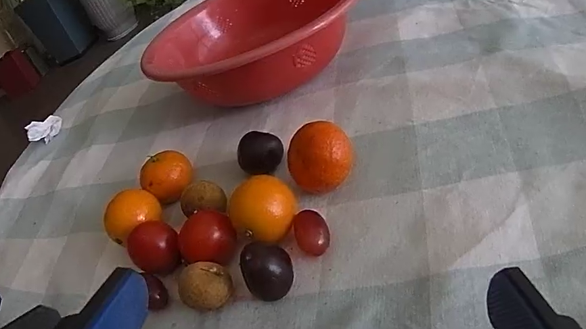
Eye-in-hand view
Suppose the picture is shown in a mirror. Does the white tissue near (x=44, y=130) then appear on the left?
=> No
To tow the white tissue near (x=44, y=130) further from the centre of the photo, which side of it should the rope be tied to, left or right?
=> Left
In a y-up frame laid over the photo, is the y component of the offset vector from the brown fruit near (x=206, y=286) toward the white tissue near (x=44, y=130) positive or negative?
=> Positive
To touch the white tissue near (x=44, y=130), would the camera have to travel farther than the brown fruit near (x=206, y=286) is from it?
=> Yes
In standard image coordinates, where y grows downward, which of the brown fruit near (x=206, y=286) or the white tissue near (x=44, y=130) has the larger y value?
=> The brown fruit
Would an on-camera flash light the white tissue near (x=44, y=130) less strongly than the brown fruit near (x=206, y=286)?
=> Yes
